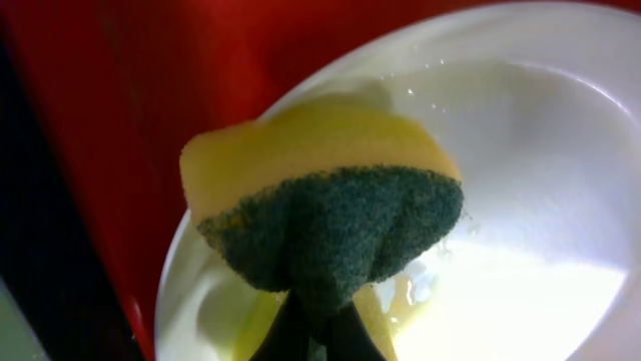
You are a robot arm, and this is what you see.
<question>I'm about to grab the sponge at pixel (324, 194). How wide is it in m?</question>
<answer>0.063 m.</answer>
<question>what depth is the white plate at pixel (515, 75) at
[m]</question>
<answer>0.091 m.</answer>
